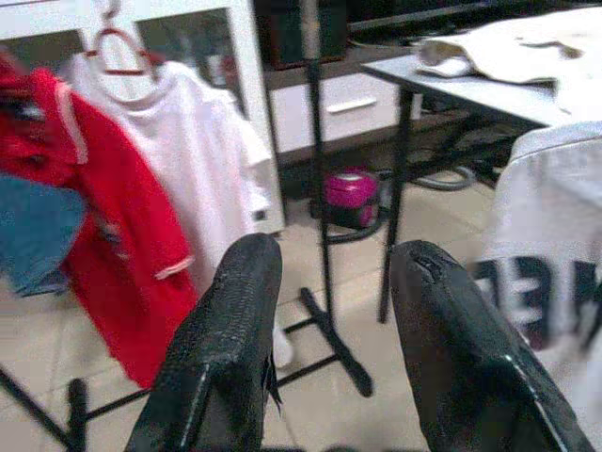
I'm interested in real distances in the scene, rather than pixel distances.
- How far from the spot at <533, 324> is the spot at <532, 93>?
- 350 millimetres
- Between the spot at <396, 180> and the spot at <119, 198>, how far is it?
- 564 millimetres
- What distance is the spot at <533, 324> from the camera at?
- 374 millimetres
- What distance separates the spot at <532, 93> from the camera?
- 545 millimetres
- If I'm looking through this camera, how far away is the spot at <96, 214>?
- 587 millimetres
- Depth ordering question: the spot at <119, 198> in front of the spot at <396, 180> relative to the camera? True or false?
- True
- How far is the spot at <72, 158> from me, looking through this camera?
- 516 millimetres
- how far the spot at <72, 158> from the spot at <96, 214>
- 103 millimetres
